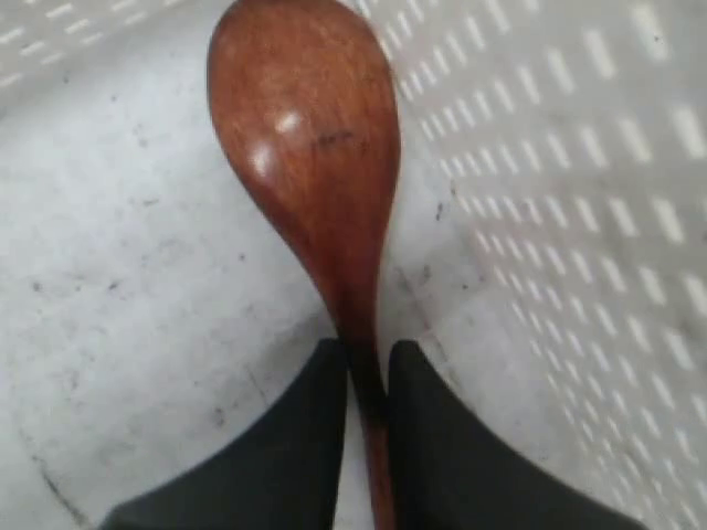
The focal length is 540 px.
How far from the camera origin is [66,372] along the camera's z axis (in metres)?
0.12

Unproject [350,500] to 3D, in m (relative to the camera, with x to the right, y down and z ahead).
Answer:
(0.000, 0.057, 0.122)

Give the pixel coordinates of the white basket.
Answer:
[574,166]

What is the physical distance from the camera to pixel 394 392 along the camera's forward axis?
10.0cm

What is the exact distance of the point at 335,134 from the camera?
0.344 feet

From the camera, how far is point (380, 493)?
11.7cm

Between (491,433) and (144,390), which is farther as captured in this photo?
(144,390)

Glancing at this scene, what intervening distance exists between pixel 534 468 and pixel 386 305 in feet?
0.18

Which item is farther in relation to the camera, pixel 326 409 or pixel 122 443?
pixel 122 443

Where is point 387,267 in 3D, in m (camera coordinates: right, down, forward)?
(0.008, 0.006, 0.119)

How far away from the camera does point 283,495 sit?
2.38 inches

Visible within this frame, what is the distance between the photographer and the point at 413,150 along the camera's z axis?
0.12 metres

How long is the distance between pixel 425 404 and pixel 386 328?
1.38 inches

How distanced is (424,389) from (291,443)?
1.09 inches

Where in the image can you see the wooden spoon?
(304, 145)

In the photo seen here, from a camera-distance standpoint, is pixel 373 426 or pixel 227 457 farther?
pixel 373 426

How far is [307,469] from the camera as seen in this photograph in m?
0.07

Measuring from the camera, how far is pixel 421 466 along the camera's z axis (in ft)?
0.23

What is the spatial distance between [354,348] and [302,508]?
55 mm
